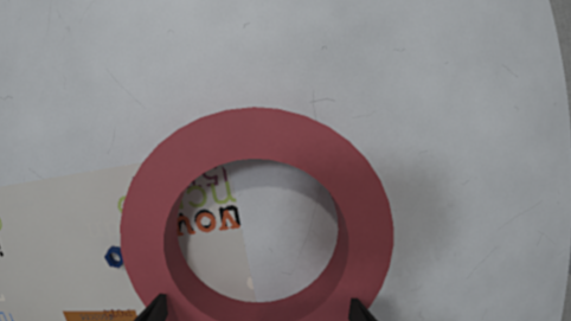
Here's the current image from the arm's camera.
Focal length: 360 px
The nut seen at (111, 258): more than 8 inches from the lens or not? nope
Give the 3D distance separating the spot at pixel (269, 23) and the nut seen at (111, 258). Answer in inches. No need to be exact. Write numbers in words. five inches
From this vantage point, how far off is the spot at pixel (51, 267) in inches? No need to be exact. Write numbers in words. six inches
How far do you reckon the spot at pixel (238, 100) is from the spot at pixel (51, 267) in inches? No need to be exact. Write numbers in words. five inches
Judging from the image, how far is the spot at pixel (136, 66) from the spot at pixel (448, 193) in inches? No need to be exact. Write numbers in words. six inches
camera to the spot at pixel (136, 66) distance pls
Answer in inches. No need to be exact. Write numbers in words. six inches
the depth at the spot at pixel (269, 23) in inches? No need to be exact. Write numbers in words. six inches
